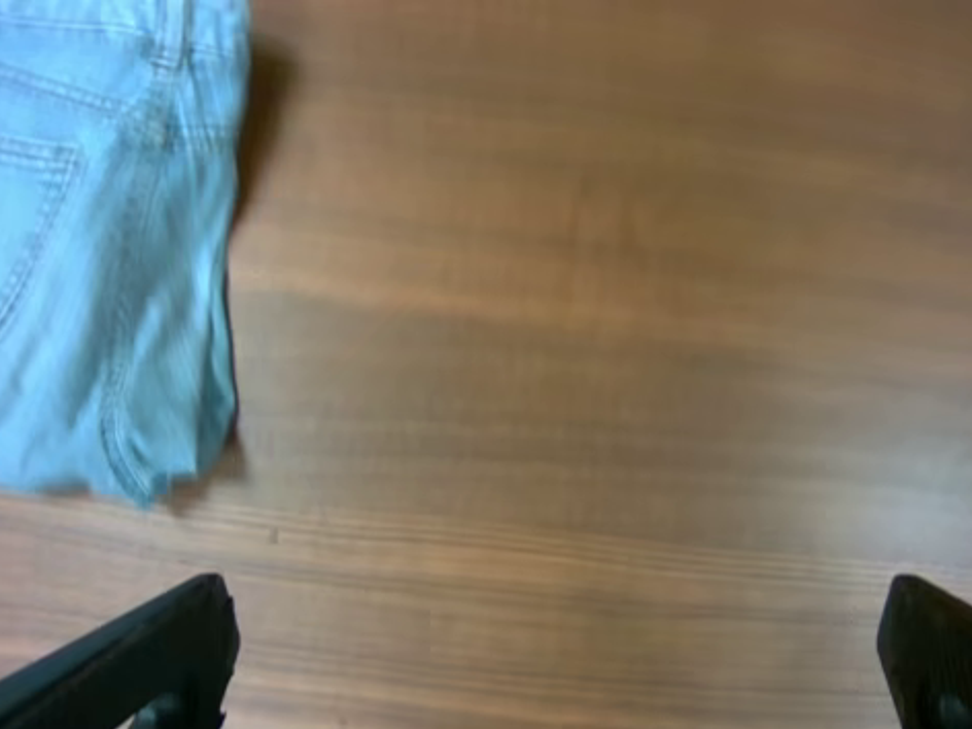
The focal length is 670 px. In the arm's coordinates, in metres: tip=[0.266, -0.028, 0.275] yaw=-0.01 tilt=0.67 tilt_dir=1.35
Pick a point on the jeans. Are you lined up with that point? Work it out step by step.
Jeans: pixel (75, 99)
Going straight down, the gripper lands at: (474, 532)
Error right in the picture ≈ -0.208 m
Error up in the picture ≈ 0.211 m
Picture right, in the arm's axes = (cos(yaw), sin(yaw)) = (cos(-0.01), sin(-0.01)) = (1.000, -0.010)
Picture up, in the arm's axes = (-sin(yaw), cos(yaw)) = (0.010, 1.000)
Move = error right × picture right + error up × picture up = -0.208 × (1.000, -0.010) + 0.211 × (0.010, 1.000) = (-0.206, 0.213) m
Goal = tip + move = (0.266, -0.028) + (-0.206, 0.213) = (0.060, 0.185) m
Length of the move = √((-0.206)² + 0.213²) = 0.296 m
Lined up (within 0.02 m)? 0.296 ≥ 0.02, so no
